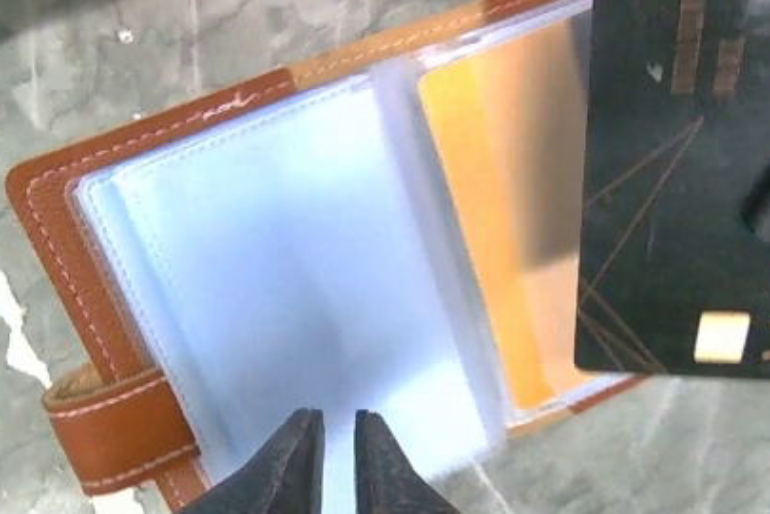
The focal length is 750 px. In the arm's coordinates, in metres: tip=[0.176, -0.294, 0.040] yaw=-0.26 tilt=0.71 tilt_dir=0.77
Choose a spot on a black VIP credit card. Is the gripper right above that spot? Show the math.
Black VIP credit card: pixel (712, 126)
Where the gripper would land: (343, 404)
Error right in the image ~ 0.041 m
Error up in the image ~ 0.059 m
Image right, in the arm's axes = (cos(yaw), sin(yaw)) = (cos(-0.26), sin(-0.26)) = (0.966, -0.257)
Image up, in the arm's axes = (-sin(yaw), cos(yaw)) = (0.257, 0.966)
Move = error right * image right + error up * image up = 0.041 * (0.966, -0.257) + 0.059 * (0.257, 0.966) = (0.055, 0.046) m
Goal = tip + move = (0.176, -0.294) + (0.055, 0.046) = (0.231, -0.248) m
Length of the move = sqrt(0.055**2 + 0.046**2) = 0.072 m
Lined up (within 0.02 m)? 0.072 >= 0.02, so no
